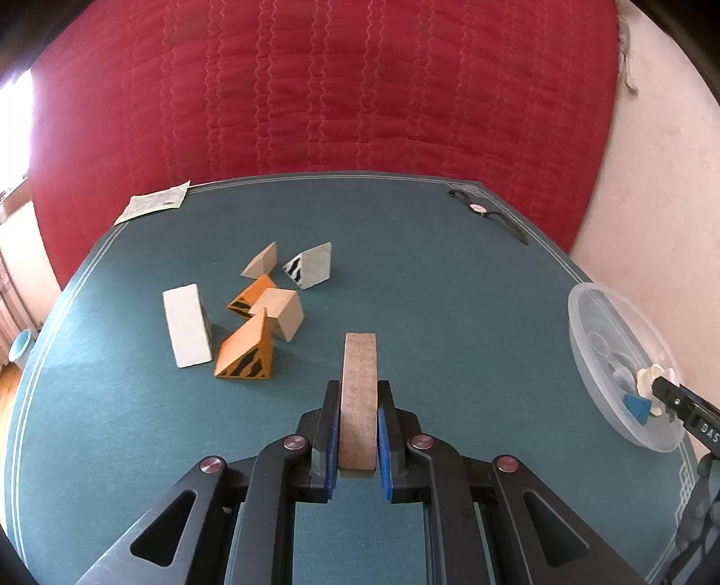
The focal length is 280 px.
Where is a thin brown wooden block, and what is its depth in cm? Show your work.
Location: (358, 403)
Opposite edges: (340, 404), (377, 405)
Apparent size = √((377 - 340)² + (405 - 404)²) = 37 px
Actual size ≈ 1.3 cm
Distance = focal length × actual size / apparent size = 280 × 1.3 / 37 = 9.8 cm
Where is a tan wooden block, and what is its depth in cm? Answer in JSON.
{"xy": [283, 307], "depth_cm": 19.3}
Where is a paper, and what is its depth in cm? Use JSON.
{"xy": [171, 198], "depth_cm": 38.2}
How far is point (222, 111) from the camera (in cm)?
37.0
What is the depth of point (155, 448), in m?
0.131
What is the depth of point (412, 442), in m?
0.076
